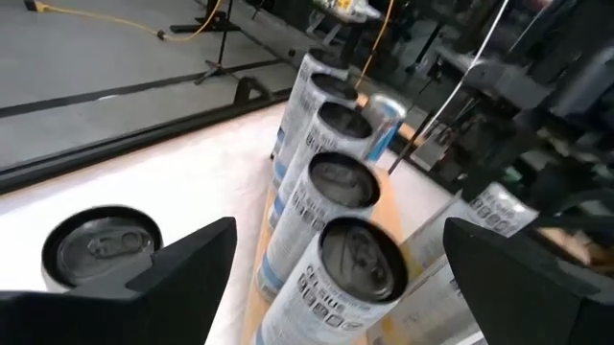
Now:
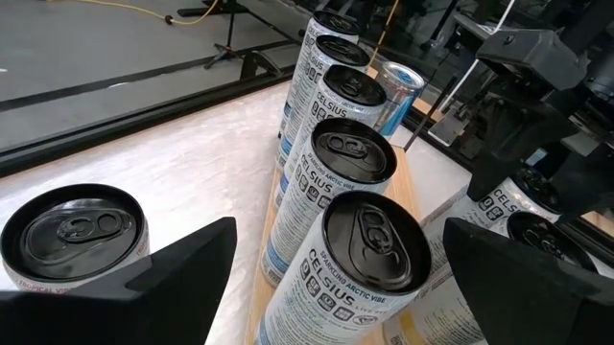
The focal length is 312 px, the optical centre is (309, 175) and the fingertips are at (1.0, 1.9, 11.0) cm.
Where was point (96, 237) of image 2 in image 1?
[121, 253]
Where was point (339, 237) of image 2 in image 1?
[331, 254]
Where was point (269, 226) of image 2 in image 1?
[263, 244]
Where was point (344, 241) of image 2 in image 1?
[336, 259]
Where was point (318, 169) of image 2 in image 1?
[313, 196]
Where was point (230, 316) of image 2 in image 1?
[224, 328]
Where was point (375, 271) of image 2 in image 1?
[362, 284]
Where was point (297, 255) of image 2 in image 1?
[295, 271]
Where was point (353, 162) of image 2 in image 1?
[344, 190]
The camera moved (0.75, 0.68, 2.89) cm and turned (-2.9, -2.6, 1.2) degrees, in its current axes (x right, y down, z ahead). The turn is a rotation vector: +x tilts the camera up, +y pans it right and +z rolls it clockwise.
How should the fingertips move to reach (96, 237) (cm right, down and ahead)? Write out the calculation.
Same point in image 1: (121, 253)
Lens distortion: small
Corrected for the turn = (121, 253) rotated by (2.9, 2.6, -1.2) degrees = (143, 238)
Disparity in x = 143 − 96 = 47 px
Pixels from centre = 143 − 309 = -166 px
Depth = (focal length × move right − pixels from centre × move ahead) / disparity = (312 × 0.75 − (-166) × 2.89) / 47 = (234 − (-479.74)) / 47 = 713.74 / 47 = 15.2 cm
Right of the camera ≈ -10.6 cm
Down from the camera ≈ 3.1 cm
From the fingertips = (right, down, depth) − fingertips = (-10.6, 3.1, 15.2) − (1.0, 1.9, 11.0) = (-11.6, 1.2, 4.2) cm
Would the fingertips close on that exact spot? no
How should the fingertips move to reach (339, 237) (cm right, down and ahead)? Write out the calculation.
Same point in image 1: (331, 254)
Lens distortion: small
Corrected for the turn = (331, 254) rotated by (2.9, 2.6, -1.2) degrees = (346, 237)
Disparity in x = 346 − 339 = 7 px, too small to triangulate
Depth by eye ≈ 14.2 cm
Right of the camera = (x − centre x) × depth / focal length = (339 − 309) × 14.2 / 312 = 1.4 cm
Down from the camera = (y − centre y) × depth / focal length = (237 − 175) × 14.2 / 312 = 2.8 cm
From the fingertips = (right, down, depth) − fingertips = (1.4, 2.8, 14.2) − (1.0, 1.9, 11.0) = (0.4, 0.9, 3.2) cm
Would the fingertips close on that exact spot? no
